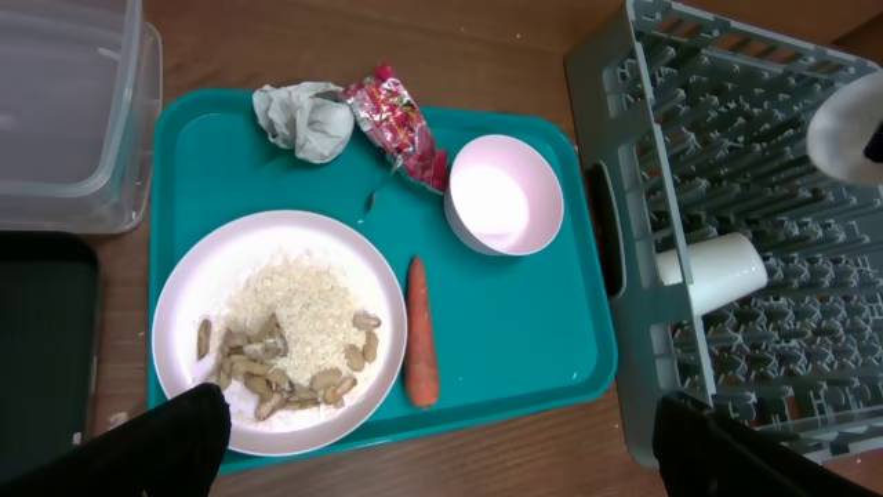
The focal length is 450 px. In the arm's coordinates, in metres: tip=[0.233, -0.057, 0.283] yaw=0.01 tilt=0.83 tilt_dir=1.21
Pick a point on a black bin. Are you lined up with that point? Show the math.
Black bin: at (40, 344)
Where the gripper would land if lowered straight down: (305, 391)
Error right in the picture ≈ -0.178 m
Error up in the picture ≈ 0.028 m
Picture right, in the arm's axes = (cos(yaw), sin(yaw)) = (cos(0.01), sin(0.01)) = (1.000, 0.010)
Picture up, in the arm's axes = (-sin(yaw), cos(yaw)) = (-0.010, 1.000)
Move = error right × picture right + error up × picture up = -0.178 × (1.000, 0.010) + 0.028 × (-0.010, 1.000) = (-0.178, 0.026) m
Goal = tip + move = (0.233, -0.057) + (-0.178, 0.026) = (0.055, -0.031) m
Distance to move = √((-0.178)² + 0.026²) = 0.180 m
Lined up (within 0.02 m)? 0.180 ≥ 0.02, so no
